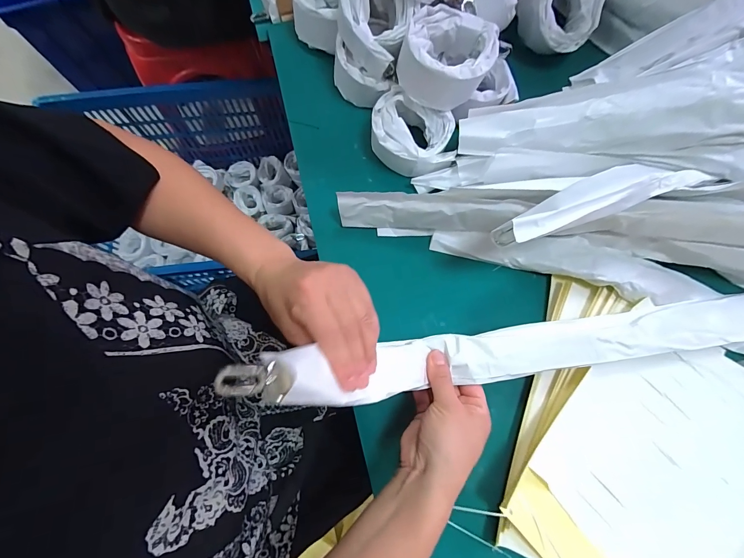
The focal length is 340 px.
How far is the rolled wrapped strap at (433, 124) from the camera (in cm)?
41.3
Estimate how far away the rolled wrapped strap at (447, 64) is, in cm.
37.1
